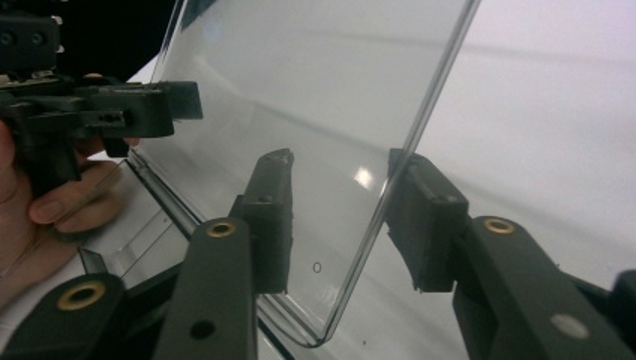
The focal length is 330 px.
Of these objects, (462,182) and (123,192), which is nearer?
(462,182)

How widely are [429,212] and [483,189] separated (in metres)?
0.081

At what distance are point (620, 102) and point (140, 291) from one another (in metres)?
0.190

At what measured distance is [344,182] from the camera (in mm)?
175

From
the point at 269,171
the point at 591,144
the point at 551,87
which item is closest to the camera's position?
the point at 269,171

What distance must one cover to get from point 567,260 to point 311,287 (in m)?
0.099

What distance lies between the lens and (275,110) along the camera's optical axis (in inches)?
9.76

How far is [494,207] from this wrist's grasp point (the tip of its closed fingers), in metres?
0.069

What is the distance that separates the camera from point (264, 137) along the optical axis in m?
0.234

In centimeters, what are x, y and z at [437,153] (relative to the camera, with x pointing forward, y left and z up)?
(16.3, -6.0, 1.3)

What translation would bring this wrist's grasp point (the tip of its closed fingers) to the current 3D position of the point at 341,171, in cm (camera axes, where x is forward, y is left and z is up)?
(6.8, -0.4, 1.1)

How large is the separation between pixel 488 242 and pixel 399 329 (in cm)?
7.1

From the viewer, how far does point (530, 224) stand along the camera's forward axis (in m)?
0.126

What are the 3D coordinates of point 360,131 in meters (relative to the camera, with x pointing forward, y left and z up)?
(0.193, -0.026, 0.029)

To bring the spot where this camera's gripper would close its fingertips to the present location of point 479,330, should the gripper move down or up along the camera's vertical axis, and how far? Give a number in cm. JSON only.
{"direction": "down", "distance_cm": 2.5}

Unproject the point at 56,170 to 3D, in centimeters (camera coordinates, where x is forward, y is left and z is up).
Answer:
(20.7, 16.8, 0.6)

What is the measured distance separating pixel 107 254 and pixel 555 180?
0.265m

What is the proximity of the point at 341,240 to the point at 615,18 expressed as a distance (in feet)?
0.590

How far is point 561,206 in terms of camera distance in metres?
0.125

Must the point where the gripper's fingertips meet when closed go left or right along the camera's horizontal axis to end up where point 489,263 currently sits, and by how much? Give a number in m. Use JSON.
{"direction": "right", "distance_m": 0.025}

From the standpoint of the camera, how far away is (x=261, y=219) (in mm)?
76

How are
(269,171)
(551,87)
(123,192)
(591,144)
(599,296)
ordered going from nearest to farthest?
(599,296)
(269,171)
(591,144)
(551,87)
(123,192)

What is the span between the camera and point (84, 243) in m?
0.240

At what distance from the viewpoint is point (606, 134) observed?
13.4 centimetres

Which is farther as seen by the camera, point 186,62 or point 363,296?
point 186,62

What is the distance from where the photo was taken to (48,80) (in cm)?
19.6

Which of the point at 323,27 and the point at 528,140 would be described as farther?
the point at 323,27
